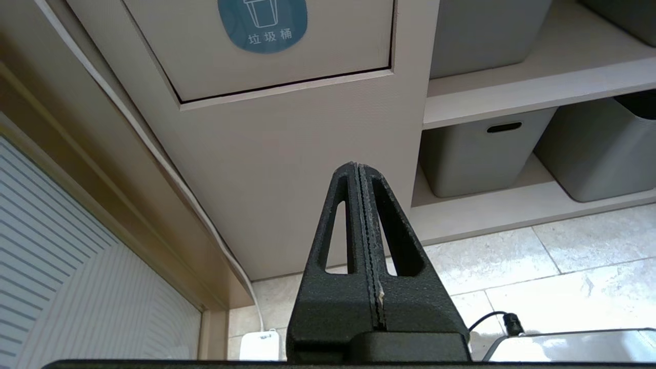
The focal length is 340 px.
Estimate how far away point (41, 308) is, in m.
0.367
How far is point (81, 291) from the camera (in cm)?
42.7
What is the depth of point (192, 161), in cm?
55.3
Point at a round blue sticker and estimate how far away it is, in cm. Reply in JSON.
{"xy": [265, 23], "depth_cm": 41.1}
